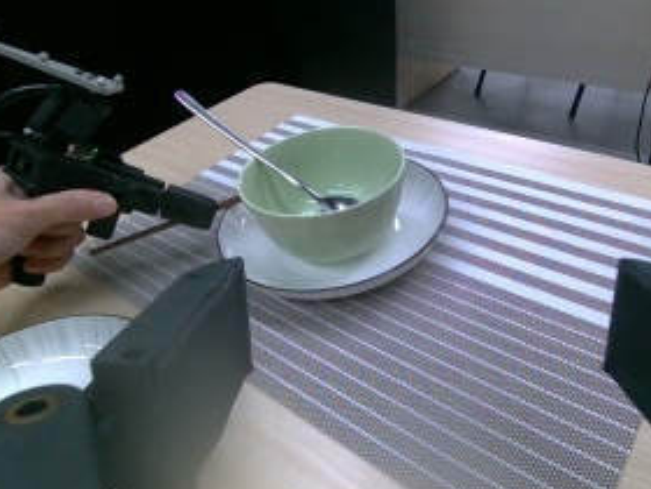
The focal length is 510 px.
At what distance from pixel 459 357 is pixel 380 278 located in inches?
2.83

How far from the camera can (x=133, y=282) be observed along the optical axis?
0.43 meters

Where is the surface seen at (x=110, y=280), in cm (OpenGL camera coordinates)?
(-17.3, -3.0, -43.4)

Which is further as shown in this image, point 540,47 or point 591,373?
point 540,47

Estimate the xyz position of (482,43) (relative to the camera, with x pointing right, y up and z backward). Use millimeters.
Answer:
(517, 659, -1612)

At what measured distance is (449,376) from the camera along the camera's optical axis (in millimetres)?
295

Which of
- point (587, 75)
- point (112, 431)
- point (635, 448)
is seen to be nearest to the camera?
point (112, 431)

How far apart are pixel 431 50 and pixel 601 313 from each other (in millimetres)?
1641

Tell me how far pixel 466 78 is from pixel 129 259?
203.8cm

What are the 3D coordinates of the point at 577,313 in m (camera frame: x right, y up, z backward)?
(0.164, -0.045, -0.310)

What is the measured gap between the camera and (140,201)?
1.266ft

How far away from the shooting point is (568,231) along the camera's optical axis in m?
0.37

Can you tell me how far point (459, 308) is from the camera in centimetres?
33.4

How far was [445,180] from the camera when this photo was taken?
0.45m

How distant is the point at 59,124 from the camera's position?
14.57 inches

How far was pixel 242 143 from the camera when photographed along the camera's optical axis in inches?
15.74

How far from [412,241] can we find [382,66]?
4.073 ft

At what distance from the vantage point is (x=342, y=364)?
1.045 ft

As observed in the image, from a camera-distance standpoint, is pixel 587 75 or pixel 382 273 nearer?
pixel 382 273

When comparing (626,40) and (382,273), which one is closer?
(382,273)

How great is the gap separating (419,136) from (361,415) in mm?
330

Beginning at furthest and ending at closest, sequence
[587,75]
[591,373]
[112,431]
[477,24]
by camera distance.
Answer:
1. [477,24]
2. [587,75]
3. [591,373]
4. [112,431]

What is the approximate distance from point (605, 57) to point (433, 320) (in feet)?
4.60
